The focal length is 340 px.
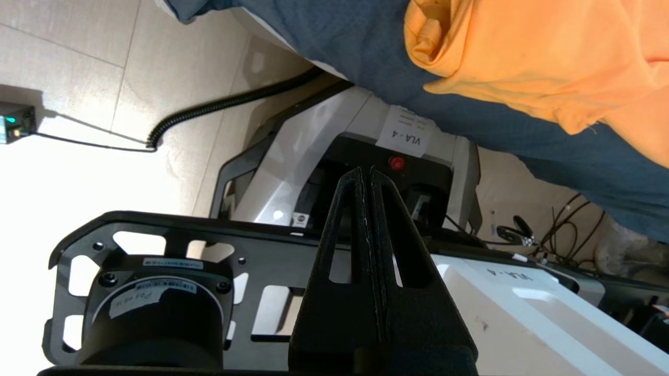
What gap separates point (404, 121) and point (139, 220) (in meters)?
0.537

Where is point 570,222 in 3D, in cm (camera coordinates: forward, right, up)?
(128.7, 90.2, -11.5)

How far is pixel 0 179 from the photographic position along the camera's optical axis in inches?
28.51

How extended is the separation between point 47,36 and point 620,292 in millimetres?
1108

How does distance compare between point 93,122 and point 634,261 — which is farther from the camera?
point 634,261

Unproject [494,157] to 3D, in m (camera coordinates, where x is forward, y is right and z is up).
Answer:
(1.072, 0.505, 0.109)

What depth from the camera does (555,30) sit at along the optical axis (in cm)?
23.5

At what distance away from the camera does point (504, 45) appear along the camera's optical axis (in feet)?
0.783

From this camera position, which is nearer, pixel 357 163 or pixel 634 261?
pixel 357 163

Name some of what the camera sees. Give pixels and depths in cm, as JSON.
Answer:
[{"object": "garment", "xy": [549, 53], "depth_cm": 24.4}]

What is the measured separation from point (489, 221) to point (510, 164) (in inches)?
8.28

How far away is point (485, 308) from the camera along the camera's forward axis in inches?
12.17

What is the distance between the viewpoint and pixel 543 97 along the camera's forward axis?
0.297 metres

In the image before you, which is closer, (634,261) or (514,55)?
(514,55)

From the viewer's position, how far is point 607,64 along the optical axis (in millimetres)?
257

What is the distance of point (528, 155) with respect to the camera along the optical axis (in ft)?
1.645

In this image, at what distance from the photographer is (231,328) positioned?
0.316 m

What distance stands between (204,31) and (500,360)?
804 mm
